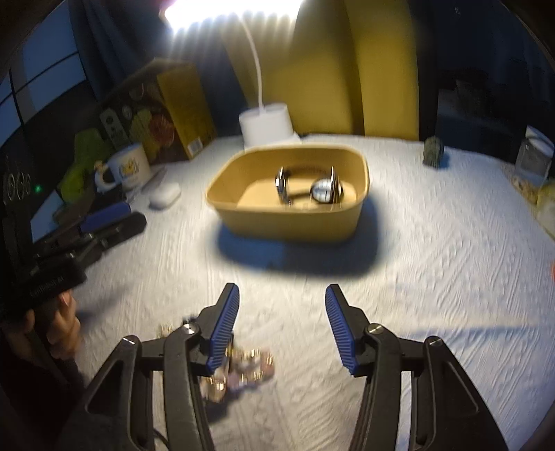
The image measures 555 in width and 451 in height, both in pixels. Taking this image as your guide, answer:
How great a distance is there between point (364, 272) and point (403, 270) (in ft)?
0.12

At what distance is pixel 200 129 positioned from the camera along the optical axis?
1.402 feet

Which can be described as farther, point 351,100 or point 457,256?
point 351,100

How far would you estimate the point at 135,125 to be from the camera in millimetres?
372

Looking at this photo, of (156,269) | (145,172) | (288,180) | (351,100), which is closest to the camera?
(156,269)

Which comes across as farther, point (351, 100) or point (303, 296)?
point (351, 100)

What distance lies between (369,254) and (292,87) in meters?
0.32

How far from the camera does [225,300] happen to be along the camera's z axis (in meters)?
0.10

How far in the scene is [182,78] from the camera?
328 millimetres

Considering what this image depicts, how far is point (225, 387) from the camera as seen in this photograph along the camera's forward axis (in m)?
0.13

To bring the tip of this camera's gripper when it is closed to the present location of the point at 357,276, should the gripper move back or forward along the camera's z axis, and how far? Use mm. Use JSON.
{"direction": "forward", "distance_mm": 48}

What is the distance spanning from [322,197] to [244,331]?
164 mm

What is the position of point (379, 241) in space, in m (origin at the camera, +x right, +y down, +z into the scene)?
(0.098, 0.009, 0.196)

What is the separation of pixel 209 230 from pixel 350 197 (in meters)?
0.18

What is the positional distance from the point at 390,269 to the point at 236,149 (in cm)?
36.3

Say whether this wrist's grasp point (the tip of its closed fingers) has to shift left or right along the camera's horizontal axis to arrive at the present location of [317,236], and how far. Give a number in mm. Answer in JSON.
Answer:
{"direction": "right", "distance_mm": 32}

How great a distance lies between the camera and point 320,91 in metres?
0.32

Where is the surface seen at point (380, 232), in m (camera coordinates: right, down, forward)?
(0.102, 0.000, 0.203)

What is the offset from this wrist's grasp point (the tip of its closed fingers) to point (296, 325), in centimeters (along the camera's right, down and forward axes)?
(1.1, 3.9, 3.1)

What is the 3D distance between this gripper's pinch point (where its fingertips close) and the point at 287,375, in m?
0.07

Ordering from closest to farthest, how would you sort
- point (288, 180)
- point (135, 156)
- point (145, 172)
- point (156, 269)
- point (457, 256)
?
point (457, 256), point (156, 269), point (288, 180), point (135, 156), point (145, 172)

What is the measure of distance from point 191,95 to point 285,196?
36.5cm

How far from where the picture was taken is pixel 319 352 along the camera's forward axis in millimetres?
141

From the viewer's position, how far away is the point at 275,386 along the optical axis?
12.9 cm

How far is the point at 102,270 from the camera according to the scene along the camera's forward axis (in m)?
0.25

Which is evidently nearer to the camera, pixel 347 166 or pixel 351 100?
pixel 347 166

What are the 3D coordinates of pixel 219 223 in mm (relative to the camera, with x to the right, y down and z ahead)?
(-79, -11, 264)
